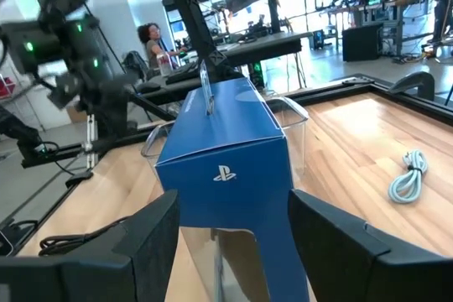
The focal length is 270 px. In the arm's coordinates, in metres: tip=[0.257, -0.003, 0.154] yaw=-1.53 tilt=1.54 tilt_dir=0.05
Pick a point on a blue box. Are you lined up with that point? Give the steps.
Blue box: at (224, 163)
Where the gripper would land, going straight down: below the picture
Gap right in the picture ≈ -0.003 m
Gap up in the picture ≈ 0.023 m
Picture right, in the arm's axes = (cos(yaw), sin(yaw)) = (cos(-1.53), sin(-1.53)) = (0.041, -0.999)
Picture up, in the arm's axes = (-sin(yaw), cos(yaw)) = (0.999, 0.041)
Move = gap right × picture right + gap up × picture up = -0.003 × (0.041, -0.999) + 0.023 × (0.999, 0.041) = (0.023, 0.004) m
New position = tip + move = (0.257, -0.003) + (0.023, 0.004) = (0.280, 0.001) m
Length of the move = √(0.023² + 0.004²) = 0.023 m
Lined up (within 0.02 m)? 0.023 ≥ 0.02, so no
